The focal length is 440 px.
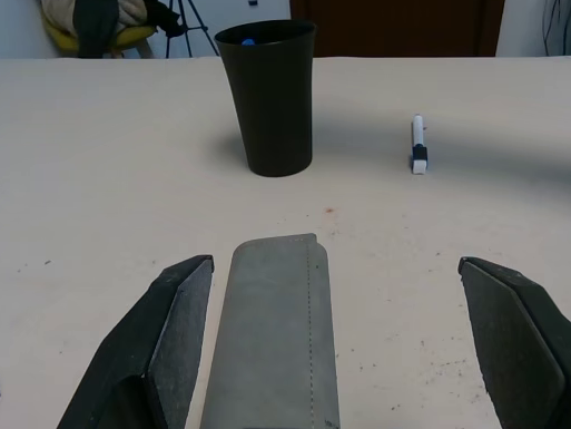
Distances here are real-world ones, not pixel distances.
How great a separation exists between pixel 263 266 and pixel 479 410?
0.419 ft

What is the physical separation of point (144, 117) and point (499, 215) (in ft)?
1.384

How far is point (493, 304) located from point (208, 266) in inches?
2.82

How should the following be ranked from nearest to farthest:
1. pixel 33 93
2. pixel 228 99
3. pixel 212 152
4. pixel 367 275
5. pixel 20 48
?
pixel 367 275, pixel 212 152, pixel 228 99, pixel 33 93, pixel 20 48

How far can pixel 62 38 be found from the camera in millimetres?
1529

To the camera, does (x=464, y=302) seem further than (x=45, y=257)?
No

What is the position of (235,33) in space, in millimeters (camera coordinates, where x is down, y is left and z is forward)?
(-149, 41, 368)

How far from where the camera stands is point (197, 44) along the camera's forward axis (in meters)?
2.263

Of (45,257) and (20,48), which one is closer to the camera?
(45,257)

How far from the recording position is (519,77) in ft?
1.734

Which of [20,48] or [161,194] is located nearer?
[161,194]

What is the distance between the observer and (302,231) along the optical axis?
1.039ft

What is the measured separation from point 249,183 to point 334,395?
8.94 inches

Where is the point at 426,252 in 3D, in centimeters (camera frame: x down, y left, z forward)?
(2.5, -9.2, 28.3)

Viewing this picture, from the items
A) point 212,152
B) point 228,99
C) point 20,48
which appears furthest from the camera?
point 20,48

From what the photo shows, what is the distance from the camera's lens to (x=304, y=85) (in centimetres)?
35.2

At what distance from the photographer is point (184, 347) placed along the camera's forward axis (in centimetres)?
9.6

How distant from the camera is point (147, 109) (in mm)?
569

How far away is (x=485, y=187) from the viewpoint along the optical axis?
1.111 feet

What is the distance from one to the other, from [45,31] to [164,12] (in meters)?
0.423

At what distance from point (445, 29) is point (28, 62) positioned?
1.640 m

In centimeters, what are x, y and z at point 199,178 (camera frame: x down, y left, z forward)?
(-3.2, 7.7, 39.8)

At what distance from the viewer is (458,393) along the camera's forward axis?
0.649 ft
